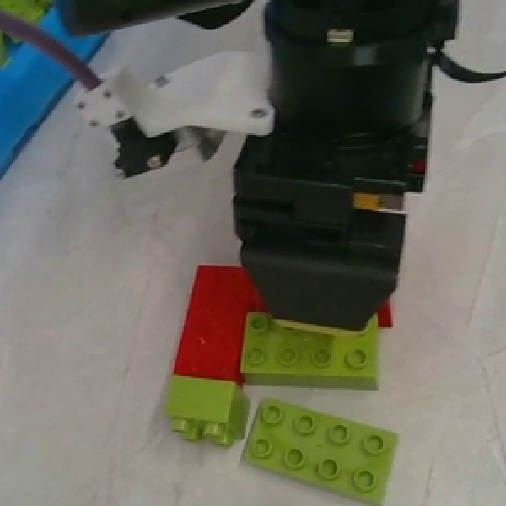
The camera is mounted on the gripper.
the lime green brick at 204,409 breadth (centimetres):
2.6
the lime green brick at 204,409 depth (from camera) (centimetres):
29.8
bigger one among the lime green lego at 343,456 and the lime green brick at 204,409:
lime green lego
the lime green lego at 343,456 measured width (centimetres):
3.1
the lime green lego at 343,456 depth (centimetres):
29.3
